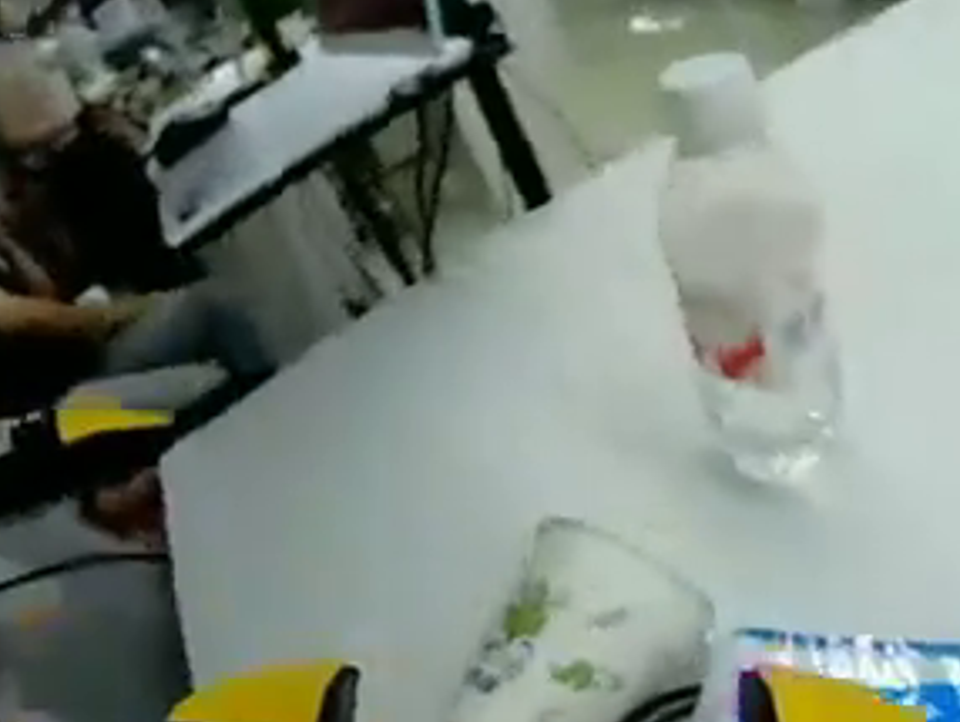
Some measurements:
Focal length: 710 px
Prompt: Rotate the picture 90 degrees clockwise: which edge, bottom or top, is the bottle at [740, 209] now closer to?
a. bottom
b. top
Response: a

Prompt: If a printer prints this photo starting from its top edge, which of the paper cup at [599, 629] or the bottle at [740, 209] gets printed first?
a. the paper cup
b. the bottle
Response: b

